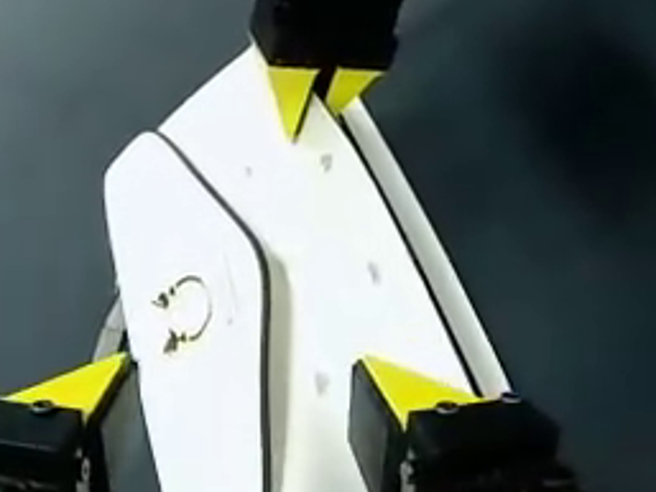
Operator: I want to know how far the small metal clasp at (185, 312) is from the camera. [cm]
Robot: 20.3
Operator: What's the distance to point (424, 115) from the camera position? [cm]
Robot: 24.3
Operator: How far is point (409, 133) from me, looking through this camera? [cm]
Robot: 24.4
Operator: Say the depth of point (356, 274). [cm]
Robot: 17.5
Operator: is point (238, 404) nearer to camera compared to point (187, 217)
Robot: Yes.
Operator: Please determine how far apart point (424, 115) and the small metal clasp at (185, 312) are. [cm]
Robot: 13.7
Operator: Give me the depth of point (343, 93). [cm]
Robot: 19.8
